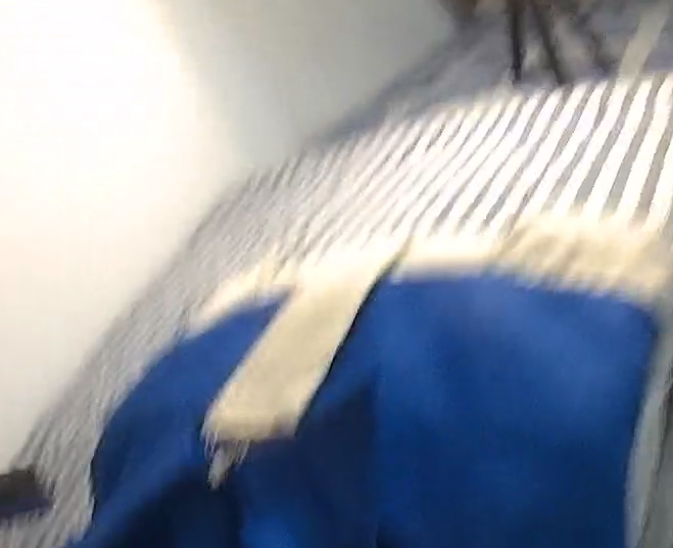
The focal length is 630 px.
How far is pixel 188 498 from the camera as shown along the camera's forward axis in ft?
0.863

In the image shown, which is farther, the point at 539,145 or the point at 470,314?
the point at 539,145

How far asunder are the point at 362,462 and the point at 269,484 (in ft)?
0.158

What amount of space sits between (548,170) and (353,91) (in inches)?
31.04

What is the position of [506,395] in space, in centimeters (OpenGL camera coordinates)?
(5.8, -4.1, -20.7)

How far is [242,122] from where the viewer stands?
3.276ft

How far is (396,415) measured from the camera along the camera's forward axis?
0.221m

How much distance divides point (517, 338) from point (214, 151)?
31.75 inches

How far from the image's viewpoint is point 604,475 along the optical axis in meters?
0.177

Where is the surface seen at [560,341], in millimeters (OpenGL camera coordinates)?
(81, -23, -220)

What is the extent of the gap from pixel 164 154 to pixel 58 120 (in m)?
0.175

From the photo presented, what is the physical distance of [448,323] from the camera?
0.823 ft

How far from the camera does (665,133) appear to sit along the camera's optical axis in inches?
16.88

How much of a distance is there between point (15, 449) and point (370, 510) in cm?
65.1

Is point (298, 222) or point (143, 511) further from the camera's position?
point (298, 222)

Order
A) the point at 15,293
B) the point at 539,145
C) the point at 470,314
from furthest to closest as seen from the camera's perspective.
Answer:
the point at 15,293
the point at 539,145
the point at 470,314

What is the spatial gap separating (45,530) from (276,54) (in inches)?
33.44

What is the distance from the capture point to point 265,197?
765 mm

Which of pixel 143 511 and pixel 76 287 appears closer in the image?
pixel 143 511

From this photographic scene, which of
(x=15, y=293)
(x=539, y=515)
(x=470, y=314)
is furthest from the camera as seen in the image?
(x=15, y=293)

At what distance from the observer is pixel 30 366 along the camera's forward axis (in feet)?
2.373

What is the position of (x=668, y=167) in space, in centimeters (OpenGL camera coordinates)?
(21.6, 8.5, -38.6)

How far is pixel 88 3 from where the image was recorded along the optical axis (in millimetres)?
811
